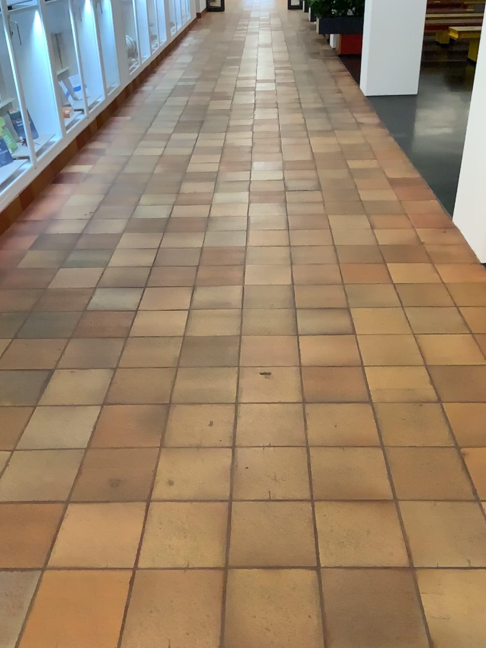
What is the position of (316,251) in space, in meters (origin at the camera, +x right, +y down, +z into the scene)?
(0.41, -0.40, 3.54)

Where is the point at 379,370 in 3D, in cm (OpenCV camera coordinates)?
(54, 19, 252)

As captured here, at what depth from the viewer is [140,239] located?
12.4 feet

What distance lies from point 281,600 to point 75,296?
79.0 inches

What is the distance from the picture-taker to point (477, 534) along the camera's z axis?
1.78 metres

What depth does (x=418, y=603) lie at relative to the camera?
5.24ft

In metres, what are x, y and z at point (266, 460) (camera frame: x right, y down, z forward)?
(0.08, 0.45, 2.09)

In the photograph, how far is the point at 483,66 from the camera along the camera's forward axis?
10.1 ft

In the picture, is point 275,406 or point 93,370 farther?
point 93,370

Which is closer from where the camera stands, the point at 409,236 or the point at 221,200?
the point at 409,236

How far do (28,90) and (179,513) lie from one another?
3444 mm

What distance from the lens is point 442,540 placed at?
1765 millimetres

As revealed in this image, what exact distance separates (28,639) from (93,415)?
89cm

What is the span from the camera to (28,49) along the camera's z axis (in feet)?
13.9

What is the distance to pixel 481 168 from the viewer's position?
10.4 ft

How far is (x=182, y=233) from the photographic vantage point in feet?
12.5

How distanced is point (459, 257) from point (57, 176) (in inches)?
120

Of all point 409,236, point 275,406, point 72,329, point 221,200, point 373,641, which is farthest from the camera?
point 221,200

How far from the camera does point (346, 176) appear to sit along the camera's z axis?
4.65 meters

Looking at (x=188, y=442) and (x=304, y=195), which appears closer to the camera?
(x=188, y=442)

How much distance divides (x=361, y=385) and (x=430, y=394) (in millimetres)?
256

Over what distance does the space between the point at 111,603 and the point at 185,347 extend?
4.13ft

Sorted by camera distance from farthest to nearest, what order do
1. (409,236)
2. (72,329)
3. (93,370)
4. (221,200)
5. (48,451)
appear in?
1. (221,200)
2. (409,236)
3. (72,329)
4. (93,370)
5. (48,451)
